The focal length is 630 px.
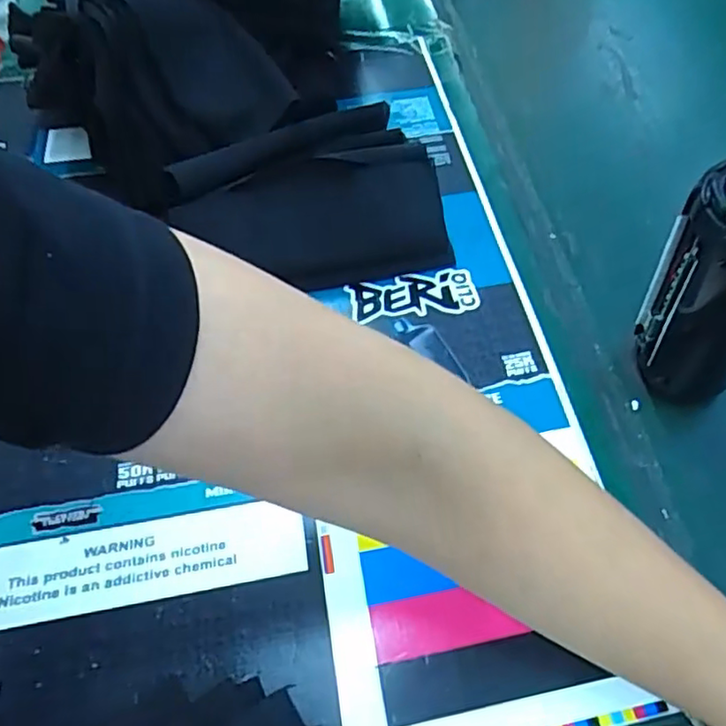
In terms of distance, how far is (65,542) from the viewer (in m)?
0.332

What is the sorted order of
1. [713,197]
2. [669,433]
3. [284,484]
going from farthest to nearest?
[669,433], [713,197], [284,484]

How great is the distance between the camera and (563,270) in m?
0.435

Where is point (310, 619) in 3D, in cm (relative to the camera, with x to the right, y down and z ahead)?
(-2.5, 12.5, 30.8)

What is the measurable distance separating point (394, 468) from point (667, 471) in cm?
21.2

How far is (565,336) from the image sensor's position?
397mm

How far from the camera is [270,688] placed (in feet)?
0.952

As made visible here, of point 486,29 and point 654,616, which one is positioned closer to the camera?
point 654,616

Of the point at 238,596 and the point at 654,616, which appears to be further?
the point at 238,596

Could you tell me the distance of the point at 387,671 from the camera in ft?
0.959

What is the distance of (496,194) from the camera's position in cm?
45.8

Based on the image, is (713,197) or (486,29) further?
(486,29)

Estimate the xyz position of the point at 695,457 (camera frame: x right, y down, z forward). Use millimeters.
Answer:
(197, 56, 358)

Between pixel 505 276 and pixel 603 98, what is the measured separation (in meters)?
0.232

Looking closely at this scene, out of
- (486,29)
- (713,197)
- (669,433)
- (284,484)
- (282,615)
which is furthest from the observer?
(486,29)

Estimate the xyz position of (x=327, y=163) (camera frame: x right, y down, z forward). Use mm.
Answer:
(-22, -129, 409)

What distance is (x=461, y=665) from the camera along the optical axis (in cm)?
29.2

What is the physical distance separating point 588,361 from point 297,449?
25.0 cm

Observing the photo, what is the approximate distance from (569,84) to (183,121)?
342 mm

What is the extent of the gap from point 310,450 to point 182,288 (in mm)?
65

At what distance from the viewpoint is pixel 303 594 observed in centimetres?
31.5

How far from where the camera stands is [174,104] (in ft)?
1.362

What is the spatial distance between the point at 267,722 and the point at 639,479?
0.230 meters
